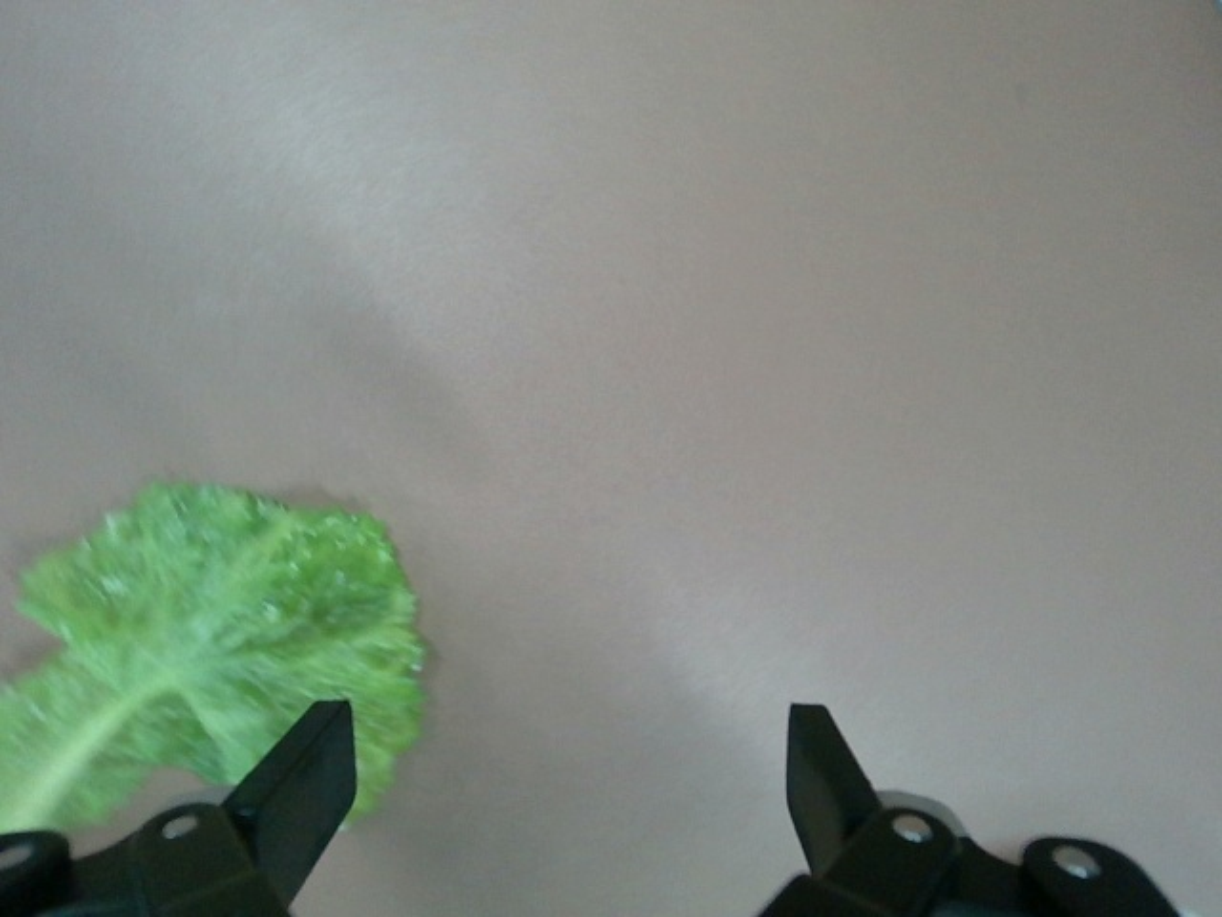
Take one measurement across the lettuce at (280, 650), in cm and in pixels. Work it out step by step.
True size ≈ 12.2 cm
Edges: (48, 659), (420, 646)
Apparent size = √((420 - 48)² + (659 - 646)²) = 372 px
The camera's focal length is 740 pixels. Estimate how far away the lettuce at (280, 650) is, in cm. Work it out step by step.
Depth = focal length × true size / apparent size = 740 × 12.2 / 372 = 24.3 cm
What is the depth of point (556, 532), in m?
0.28
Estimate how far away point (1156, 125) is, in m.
0.33
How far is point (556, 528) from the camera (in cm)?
28.3
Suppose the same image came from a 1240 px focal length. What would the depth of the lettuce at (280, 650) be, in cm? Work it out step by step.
Depth = focal length × true size / apparent size = 1240 × 12.2 / 372 = 40.7 cm
